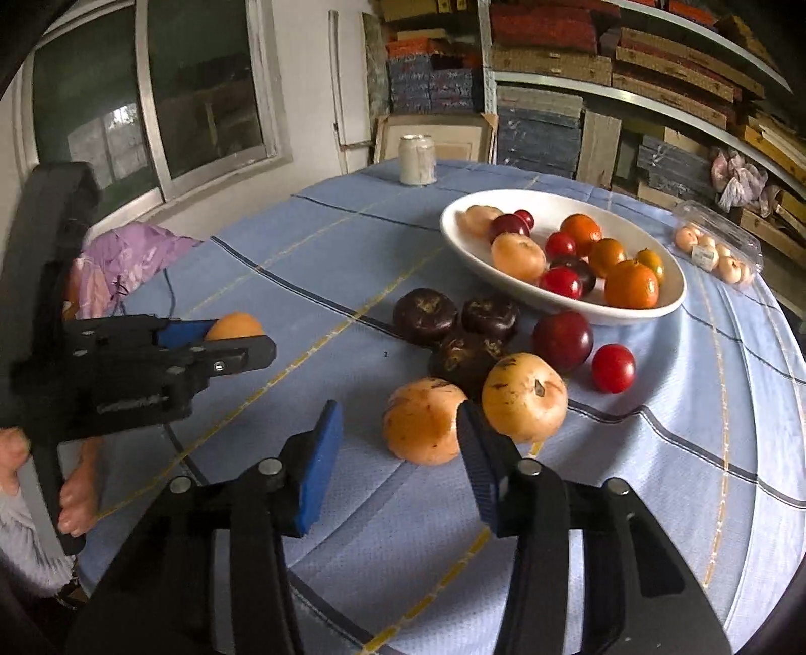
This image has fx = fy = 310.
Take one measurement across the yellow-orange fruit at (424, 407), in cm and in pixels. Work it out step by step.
True size ≈ 4.2 cm
Edge pixels: (417, 464), (428, 377)
Size in pixels = √((428 - 417)² + (464 - 377)²) = 88 px
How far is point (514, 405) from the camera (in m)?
0.134
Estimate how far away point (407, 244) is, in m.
0.332
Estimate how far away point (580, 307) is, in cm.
17.5
